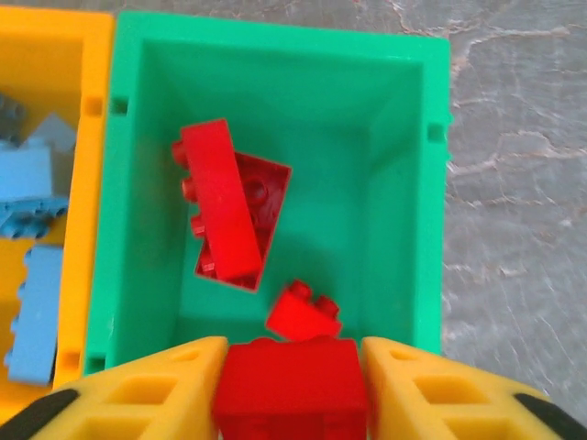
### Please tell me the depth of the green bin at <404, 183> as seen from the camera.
5.5 inches

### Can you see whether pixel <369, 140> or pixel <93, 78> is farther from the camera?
Pixel <369, 140>

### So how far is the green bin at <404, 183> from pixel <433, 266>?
1.3 inches

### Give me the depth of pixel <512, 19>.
8.3 inches

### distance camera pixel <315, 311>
6.7 inches

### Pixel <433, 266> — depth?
4.9 inches

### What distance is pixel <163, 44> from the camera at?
5.1 inches

